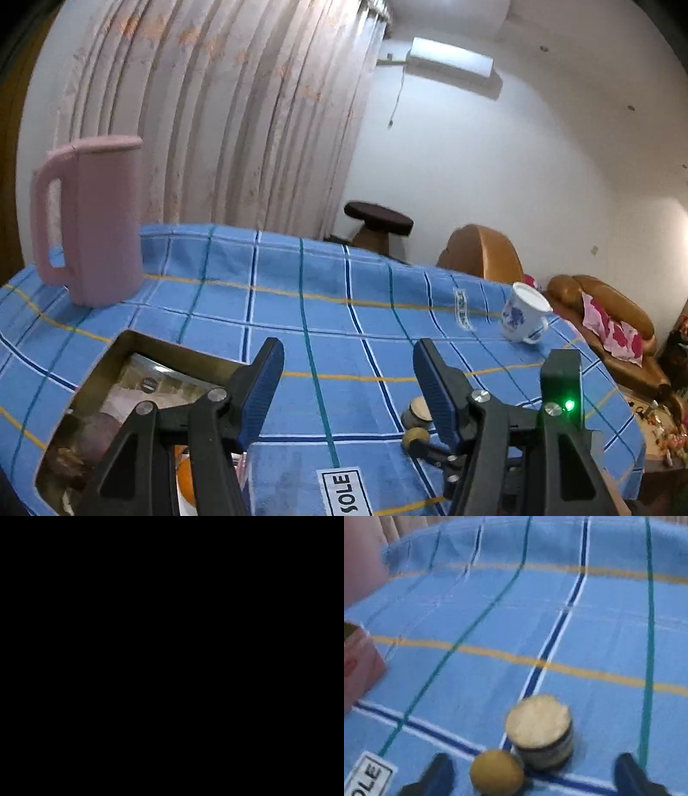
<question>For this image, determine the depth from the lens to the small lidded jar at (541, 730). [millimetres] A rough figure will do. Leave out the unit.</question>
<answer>127</answer>
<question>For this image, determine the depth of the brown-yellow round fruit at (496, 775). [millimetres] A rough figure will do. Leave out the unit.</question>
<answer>120</answer>
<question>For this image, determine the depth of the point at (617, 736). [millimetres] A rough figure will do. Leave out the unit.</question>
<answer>145</answer>
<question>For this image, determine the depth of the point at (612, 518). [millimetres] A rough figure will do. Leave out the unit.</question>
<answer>299</answer>
